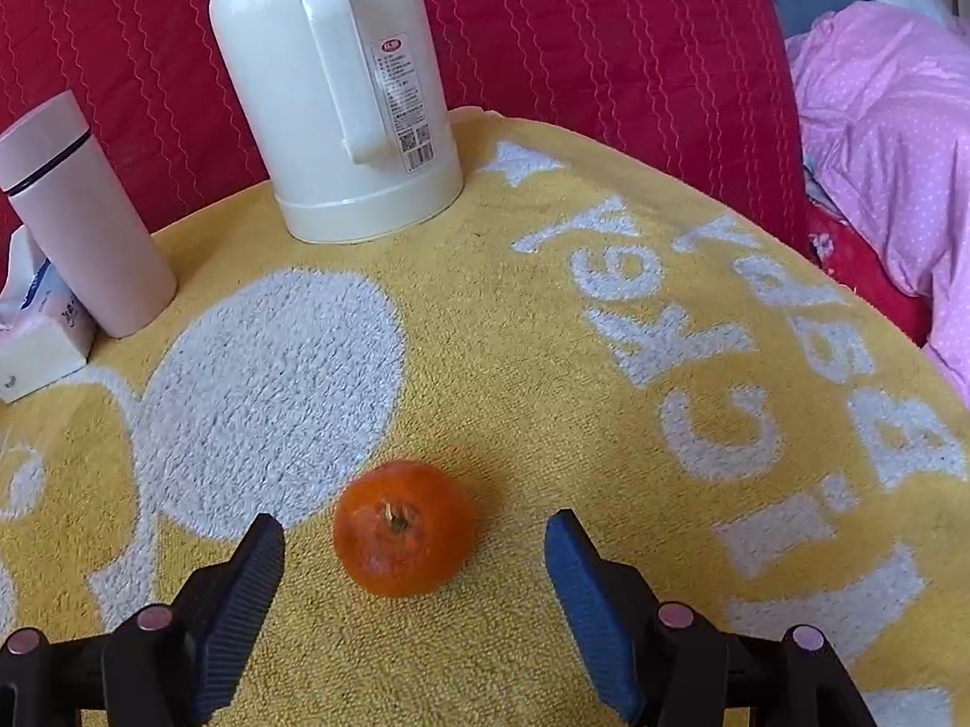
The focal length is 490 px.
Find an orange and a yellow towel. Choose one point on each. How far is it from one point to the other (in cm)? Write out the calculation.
Orange: at (403, 520), depth ≈ 12.1 cm
Yellow towel: at (587, 338), depth ≈ 18.7 cm
Gap in the image plane ≈ 9.0 cm
Depth gap = 18.7 - 12.1 = 6.6 cm
Total distance = √(gap in the image plane² + depth gap²) = √(9.0² + 6.6²) = 11.2 cm
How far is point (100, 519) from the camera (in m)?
0.176
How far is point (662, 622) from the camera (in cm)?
7.0
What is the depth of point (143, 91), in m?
0.479
